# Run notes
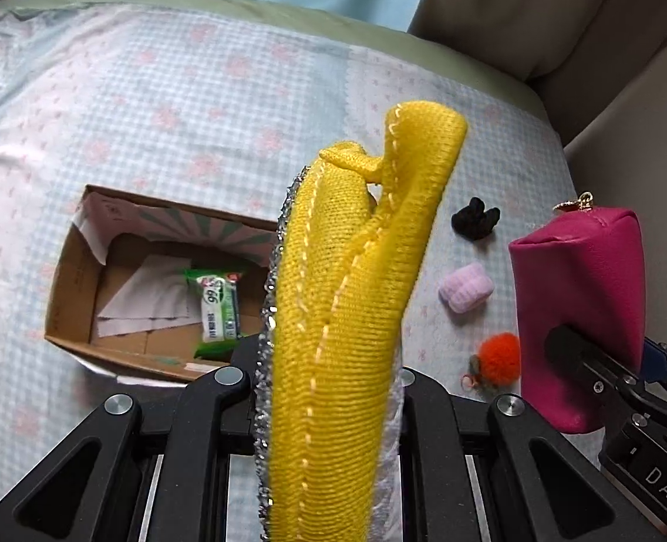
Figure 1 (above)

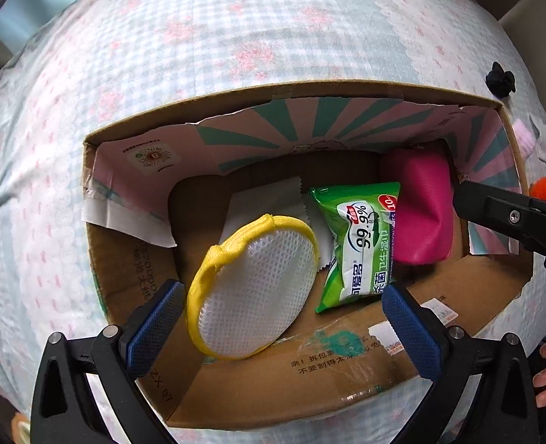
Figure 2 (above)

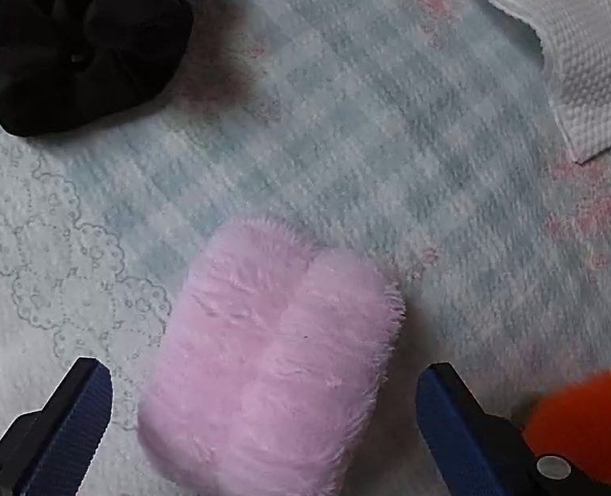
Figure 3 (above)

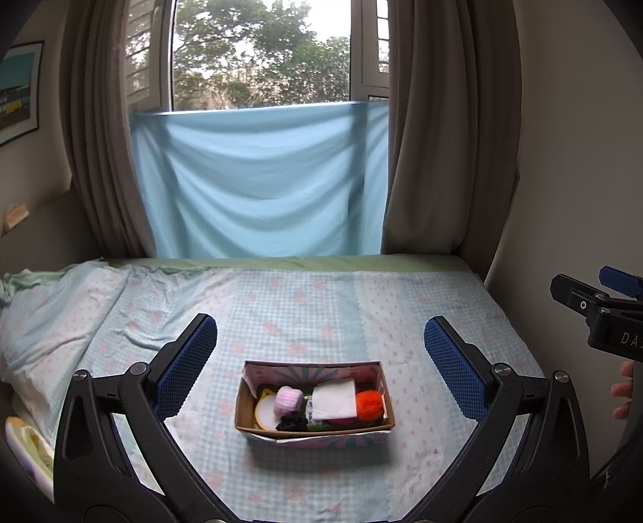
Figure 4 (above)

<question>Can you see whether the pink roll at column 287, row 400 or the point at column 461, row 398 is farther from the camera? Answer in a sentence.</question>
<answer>Out of the pink roll at column 287, row 400 and the point at column 461, row 398, the one further from the camera is the pink roll at column 287, row 400.</answer>
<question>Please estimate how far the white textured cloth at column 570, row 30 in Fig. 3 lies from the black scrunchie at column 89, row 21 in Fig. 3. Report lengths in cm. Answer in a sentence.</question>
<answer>distance from the white textured cloth at column 570, row 30 in Fig. 3 to the black scrunchie at column 89, row 21 in Fig. 3 is roughly 18.6 centimetres</answer>
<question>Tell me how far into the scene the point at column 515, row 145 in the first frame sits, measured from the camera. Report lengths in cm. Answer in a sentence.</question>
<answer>By my estimate, the point at column 515, row 145 in the first frame is 70.1 centimetres from the camera.</answer>
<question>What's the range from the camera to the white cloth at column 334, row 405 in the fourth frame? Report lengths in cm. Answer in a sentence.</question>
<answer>Measured from the camera, the white cloth at column 334, row 405 in the fourth frame is 48.0 centimetres away.</answer>
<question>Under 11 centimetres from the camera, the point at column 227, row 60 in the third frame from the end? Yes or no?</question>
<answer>no</answer>
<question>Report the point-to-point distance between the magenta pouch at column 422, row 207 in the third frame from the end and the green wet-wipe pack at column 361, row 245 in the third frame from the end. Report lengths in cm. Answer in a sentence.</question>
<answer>The 3D distance between the magenta pouch at column 422, row 207 in the third frame from the end and the green wet-wipe pack at column 361, row 245 in the third frame from the end comes to 6.2 centimetres.</answer>
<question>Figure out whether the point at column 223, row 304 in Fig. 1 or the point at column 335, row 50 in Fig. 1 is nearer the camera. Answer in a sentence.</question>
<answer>The nearer to the camera, of the point at column 335, row 50 in Fig. 1 and the point at column 223, row 304 in Fig. 1, is the point at column 223, row 304 in Fig. 1.</answer>
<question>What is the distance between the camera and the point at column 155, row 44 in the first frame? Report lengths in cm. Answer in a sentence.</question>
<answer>The camera depth at the point at column 155, row 44 in the first frame is 55.1 centimetres.</answer>
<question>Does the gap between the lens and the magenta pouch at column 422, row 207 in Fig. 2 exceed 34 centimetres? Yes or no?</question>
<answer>no</answer>
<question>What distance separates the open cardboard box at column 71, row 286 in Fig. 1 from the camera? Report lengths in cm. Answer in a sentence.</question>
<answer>The depth of the open cardboard box at column 71, row 286 in Fig. 1 is 34.3 centimetres.</answer>
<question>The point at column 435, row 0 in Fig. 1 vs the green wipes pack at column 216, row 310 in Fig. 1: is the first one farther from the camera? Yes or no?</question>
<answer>yes</answer>
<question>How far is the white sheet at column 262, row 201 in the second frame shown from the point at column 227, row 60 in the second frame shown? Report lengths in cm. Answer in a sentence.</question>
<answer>Going straight from the white sheet at column 262, row 201 in the second frame shown to the point at column 227, row 60 in the second frame shown covers 14.0 centimetres.</answer>
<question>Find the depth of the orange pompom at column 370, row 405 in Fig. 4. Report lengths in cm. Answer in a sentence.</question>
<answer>From the lens, the orange pompom at column 370, row 405 in Fig. 4 is about 45.4 centimetres away.</answer>
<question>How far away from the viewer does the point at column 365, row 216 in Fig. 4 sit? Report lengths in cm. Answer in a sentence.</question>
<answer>In camera coordinates, the point at column 365, row 216 in Fig. 4 has a depth of 117.9 centimetres.</answer>
